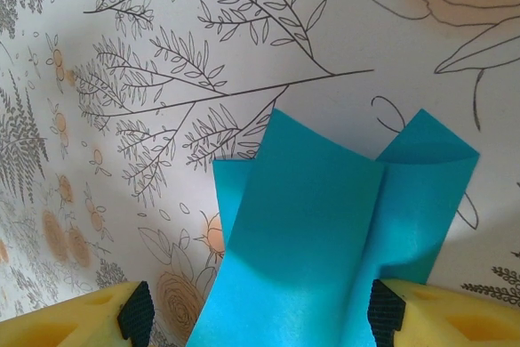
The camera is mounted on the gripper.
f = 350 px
What's the left-right and up-down distance between where the gripper is pointing and the blue paper at (270, 321)?
0.2 centimetres to the right; 0.9 centimetres down
What's the depth of the blue paper at (270, 321) in this frame?
A. 9.6 centimetres B. 14.4 centimetres C. 6.4 centimetres
A. 9.6 centimetres
